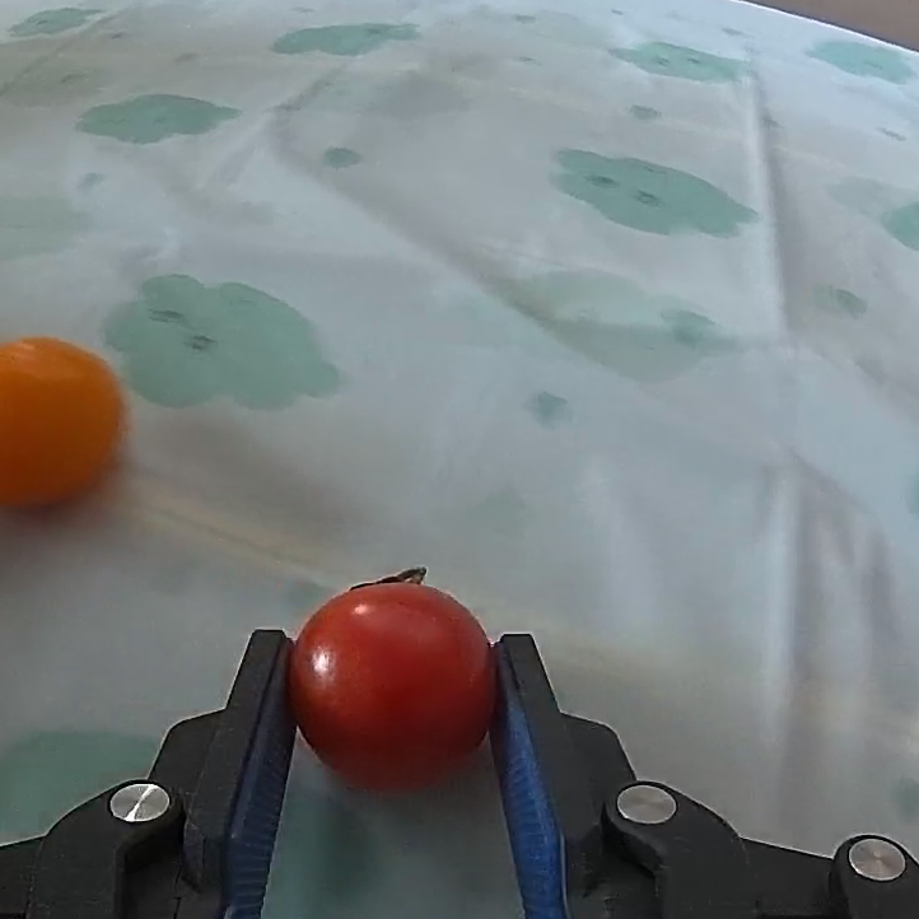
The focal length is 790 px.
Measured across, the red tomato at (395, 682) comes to 29 mm.
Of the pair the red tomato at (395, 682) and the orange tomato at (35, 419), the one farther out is the orange tomato.
